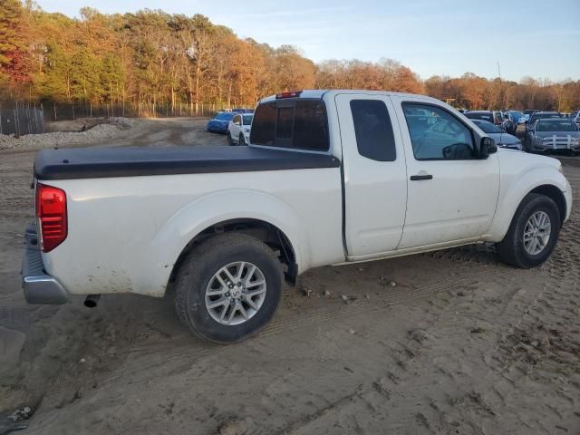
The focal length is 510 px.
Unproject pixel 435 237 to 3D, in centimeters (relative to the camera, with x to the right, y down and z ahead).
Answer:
(144, 20, 504)

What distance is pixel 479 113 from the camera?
27.1 metres

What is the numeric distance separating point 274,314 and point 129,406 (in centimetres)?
137

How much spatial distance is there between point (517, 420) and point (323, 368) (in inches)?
50.8

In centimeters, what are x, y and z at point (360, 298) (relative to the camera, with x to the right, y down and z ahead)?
(69, 80, 502)

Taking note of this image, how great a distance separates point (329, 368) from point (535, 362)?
1502 mm

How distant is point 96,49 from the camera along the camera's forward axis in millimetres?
70938

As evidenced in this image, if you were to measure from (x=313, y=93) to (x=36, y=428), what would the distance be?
137 inches

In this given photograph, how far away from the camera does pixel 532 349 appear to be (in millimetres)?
3924

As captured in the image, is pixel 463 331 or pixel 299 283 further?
pixel 299 283

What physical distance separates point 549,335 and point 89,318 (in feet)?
12.9

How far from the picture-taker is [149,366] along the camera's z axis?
12.3ft

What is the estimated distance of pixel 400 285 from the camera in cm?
539

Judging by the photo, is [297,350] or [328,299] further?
[328,299]

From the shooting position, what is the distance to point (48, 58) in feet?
194

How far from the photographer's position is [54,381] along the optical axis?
11.8 ft

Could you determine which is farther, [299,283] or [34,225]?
[299,283]

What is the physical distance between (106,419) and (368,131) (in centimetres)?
310

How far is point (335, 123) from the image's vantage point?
14.7 feet

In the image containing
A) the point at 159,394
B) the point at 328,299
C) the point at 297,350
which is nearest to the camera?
the point at 159,394

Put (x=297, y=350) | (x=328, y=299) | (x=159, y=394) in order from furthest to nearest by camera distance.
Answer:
(x=328, y=299) → (x=297, y=350) → (x=159, y=394)

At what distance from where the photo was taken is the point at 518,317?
4520 mm

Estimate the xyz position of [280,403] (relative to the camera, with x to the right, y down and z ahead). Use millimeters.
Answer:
(-60, 1180, 3232)
